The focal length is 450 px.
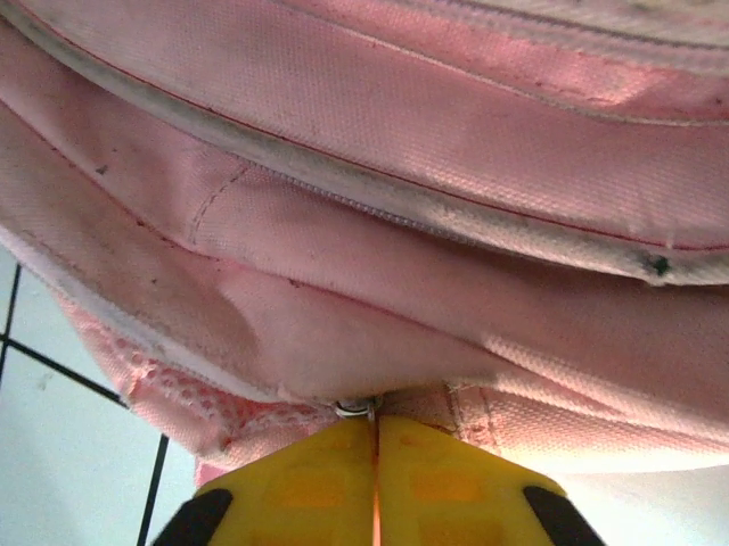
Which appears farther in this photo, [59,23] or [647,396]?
[59,23]

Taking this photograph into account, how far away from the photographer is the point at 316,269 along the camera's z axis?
0.289ft

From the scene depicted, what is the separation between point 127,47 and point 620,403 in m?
0.12

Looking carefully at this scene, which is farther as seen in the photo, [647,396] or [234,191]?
[234,191]

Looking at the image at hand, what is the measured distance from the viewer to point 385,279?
8.4 cm

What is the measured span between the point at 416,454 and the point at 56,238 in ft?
0.27

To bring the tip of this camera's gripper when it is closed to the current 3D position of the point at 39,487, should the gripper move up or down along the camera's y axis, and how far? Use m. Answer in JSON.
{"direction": "down", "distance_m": 0.059}

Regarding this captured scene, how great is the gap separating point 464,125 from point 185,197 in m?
0.06

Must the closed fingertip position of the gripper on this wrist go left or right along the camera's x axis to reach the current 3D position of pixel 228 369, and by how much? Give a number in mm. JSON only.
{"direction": "left", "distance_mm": 29}

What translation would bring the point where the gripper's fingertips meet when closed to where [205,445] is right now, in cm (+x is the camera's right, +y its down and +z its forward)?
(-3.8, 0.4, 0.9)

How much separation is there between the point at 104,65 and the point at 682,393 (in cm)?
13.0

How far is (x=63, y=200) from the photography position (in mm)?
96

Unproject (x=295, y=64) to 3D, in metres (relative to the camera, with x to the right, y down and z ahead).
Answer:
(-0.013, -0.040, 0.083)

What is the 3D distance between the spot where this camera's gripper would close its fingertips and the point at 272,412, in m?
0.02

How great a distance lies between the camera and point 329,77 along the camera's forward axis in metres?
0.08

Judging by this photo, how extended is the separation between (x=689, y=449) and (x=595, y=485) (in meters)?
0.05

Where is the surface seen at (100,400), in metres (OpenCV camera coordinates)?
(-0.108, 0.051, 0.183)

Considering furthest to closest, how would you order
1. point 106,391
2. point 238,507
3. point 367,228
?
1. point 106,391
2. point 367,228
3. point 238,507

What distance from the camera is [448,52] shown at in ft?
0.26

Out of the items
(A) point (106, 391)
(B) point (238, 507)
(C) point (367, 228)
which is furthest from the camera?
(A) point (106, 391)

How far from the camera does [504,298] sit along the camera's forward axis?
0.08 m

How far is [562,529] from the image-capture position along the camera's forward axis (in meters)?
0.05

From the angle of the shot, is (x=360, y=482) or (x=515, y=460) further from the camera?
(x=515, y=460)

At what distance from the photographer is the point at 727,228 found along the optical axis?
67mm

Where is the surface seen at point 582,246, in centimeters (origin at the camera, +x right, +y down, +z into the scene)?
(3.5, -0.5, 7.2)

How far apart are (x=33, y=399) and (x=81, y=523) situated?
5.8 centimetres

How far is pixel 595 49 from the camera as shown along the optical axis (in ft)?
0.24
